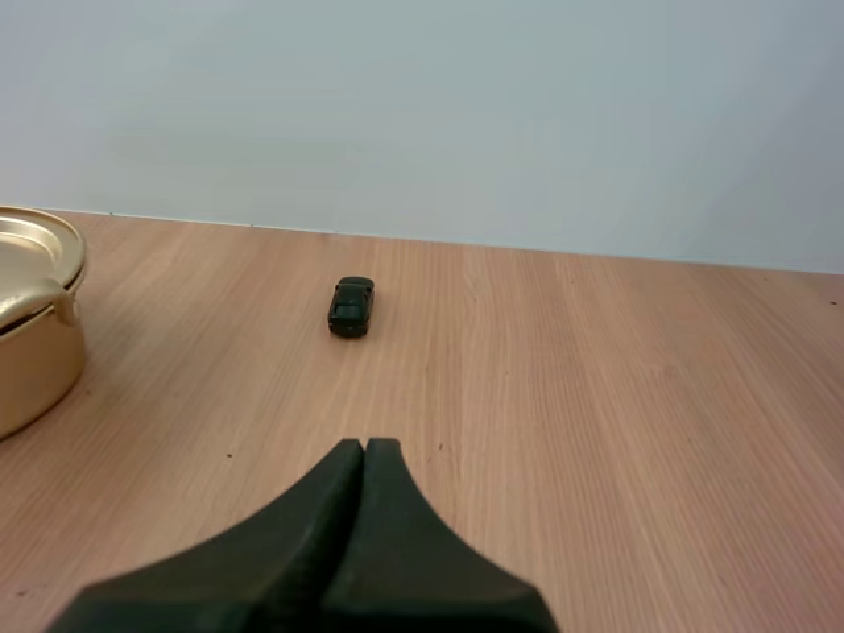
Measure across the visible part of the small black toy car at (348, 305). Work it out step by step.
Physical size ≈ 2.8 cm
Edge pixels: (332, 302), (370, 310)
Size in pixels = √((370 - 332)² + (310 - 302)²) = 39 px
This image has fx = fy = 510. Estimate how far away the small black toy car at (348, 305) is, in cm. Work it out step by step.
Depth = focal length · physical size / size in pixels = 510 · 2.8 / 39 = 36.6 cm
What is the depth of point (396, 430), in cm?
29.2
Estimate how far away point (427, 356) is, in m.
0.348
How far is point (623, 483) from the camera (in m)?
0.271
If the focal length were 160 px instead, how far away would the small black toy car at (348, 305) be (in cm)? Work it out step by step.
Depth = focal length · physical size / size in pixels = 160 · 2.8 / 39 = 11.5 cm
